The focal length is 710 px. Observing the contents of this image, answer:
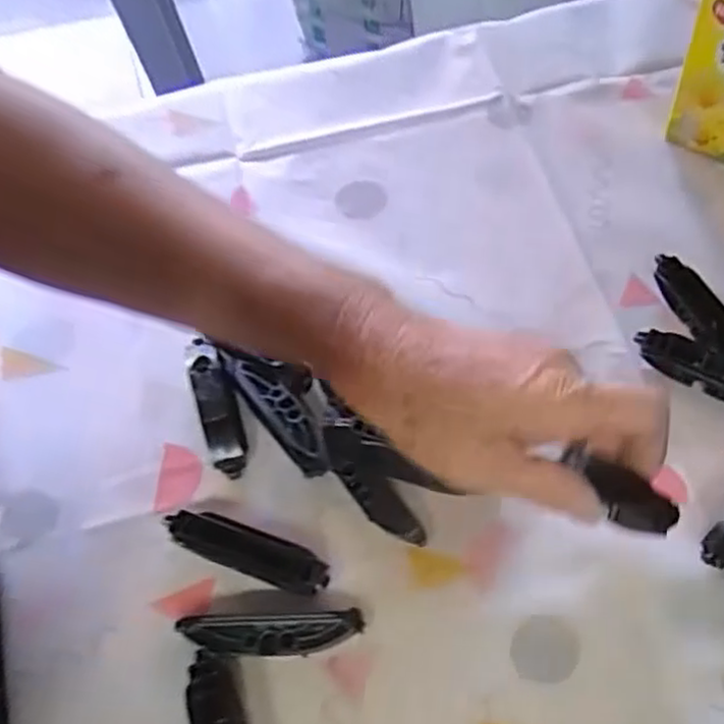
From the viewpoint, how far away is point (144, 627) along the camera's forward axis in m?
0.35

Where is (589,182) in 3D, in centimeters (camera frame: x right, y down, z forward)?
(15.0, -11.5, 45.2)

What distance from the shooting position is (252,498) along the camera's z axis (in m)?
0.38

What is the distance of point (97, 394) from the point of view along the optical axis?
423 mm

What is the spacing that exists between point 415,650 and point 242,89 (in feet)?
1.27

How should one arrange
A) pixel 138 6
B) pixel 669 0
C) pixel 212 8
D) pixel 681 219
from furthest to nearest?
pixel 212 8, pixel 138 6, pixel 669 0, pixel 681 219

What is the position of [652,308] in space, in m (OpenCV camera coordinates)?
(0.172, -0.031, 0.397)

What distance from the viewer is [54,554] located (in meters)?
0.37

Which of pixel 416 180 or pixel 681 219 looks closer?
pixel 681 219

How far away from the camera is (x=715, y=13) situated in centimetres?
38.1

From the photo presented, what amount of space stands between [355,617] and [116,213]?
0.20 meters

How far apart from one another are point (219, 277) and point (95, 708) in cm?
19.6

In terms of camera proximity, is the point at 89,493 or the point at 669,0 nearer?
the point at 89,493

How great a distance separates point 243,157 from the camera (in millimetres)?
499

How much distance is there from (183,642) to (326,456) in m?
0.11

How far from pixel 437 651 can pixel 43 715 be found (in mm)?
171

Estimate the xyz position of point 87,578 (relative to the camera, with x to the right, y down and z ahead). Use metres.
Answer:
(-0.124, 0.105, 0.363)

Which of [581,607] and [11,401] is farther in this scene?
[11,401]

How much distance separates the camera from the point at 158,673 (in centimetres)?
33.3

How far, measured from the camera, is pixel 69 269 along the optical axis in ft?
1.16

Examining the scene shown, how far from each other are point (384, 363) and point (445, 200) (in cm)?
21.7

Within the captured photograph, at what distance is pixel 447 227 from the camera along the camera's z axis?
45.6cm

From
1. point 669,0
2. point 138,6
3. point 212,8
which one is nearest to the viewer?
point 669,0
